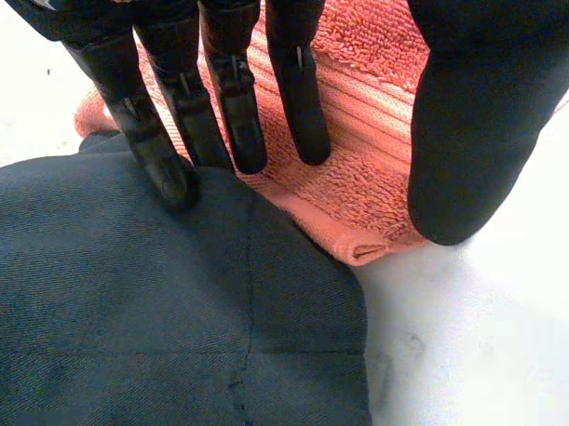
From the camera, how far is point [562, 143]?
Roughly 0.100 m.
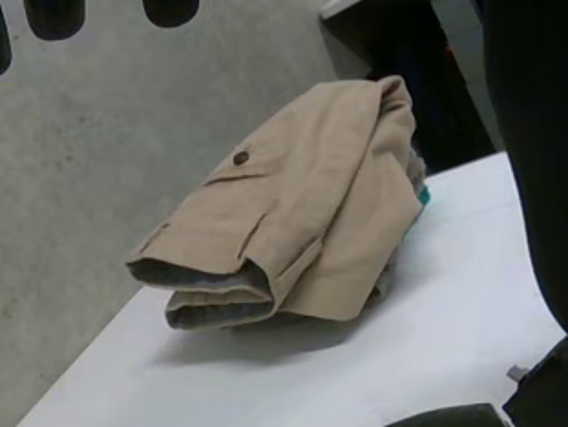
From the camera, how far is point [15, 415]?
Roughly 0.785 m.
